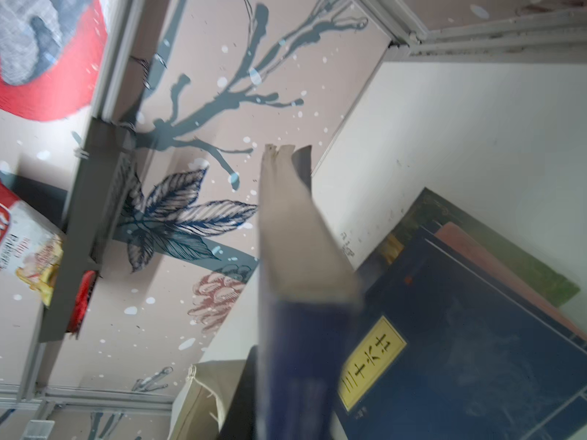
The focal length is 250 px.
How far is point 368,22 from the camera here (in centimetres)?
48.7

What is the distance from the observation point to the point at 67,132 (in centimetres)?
43.2

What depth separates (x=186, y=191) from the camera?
0.552m

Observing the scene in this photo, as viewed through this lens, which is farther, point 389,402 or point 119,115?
point 119,115

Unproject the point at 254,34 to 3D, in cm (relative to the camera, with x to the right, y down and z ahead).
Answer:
(-7.4, -31.8, 44.5)

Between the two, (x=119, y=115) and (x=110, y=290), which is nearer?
(x=119, y=115)

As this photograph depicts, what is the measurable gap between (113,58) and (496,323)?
1.834 feet

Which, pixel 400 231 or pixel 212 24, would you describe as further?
pixel 212 24

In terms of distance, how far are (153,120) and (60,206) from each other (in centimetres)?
26.9

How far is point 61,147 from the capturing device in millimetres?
440

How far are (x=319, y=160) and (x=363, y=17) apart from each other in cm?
26.7

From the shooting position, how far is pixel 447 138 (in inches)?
12.75

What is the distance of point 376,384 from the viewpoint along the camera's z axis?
247 mm

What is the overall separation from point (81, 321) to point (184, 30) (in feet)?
1.778

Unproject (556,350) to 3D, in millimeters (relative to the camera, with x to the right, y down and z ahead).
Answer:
(164, 77, 171)

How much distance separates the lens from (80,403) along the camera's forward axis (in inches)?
28.24

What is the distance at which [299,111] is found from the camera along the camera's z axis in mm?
535
